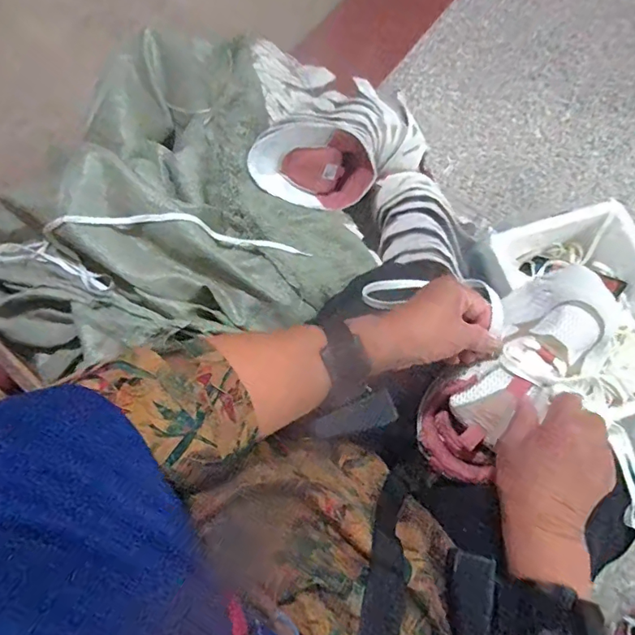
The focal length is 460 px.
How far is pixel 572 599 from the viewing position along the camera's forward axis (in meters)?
0.308

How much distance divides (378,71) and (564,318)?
923mm

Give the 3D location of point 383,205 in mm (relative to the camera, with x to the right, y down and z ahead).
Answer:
(127, -216, 885)

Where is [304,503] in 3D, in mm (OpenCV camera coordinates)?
(-9, 128, 317)

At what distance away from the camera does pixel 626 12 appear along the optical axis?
1156 millimetres

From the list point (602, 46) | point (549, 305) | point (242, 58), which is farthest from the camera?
point (602, 46)

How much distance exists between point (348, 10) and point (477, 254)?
0.708m

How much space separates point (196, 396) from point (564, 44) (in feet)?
4.256

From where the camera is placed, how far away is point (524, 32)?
114.1cm

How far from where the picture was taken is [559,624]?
0.303 meters

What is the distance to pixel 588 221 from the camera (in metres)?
0.841

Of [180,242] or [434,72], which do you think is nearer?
[180,242]

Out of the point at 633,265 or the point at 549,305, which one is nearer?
the point at 549,305

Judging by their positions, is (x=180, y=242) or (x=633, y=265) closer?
(x=180, y=242)

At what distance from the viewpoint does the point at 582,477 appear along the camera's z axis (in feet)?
1.121

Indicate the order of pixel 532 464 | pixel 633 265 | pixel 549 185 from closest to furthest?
1. pixel 532 464
2. pixel 633 265
3. pixel 549 185

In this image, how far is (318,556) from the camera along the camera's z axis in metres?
0.285

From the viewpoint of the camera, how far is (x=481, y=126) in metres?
1.057

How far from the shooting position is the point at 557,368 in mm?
418

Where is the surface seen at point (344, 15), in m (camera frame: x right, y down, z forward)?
(0.065, -0.719, 1.098)

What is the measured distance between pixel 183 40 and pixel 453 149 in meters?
0.603

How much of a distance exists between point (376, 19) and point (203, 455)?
118.1 centimetres

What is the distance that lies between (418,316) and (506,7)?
1156 millimetres
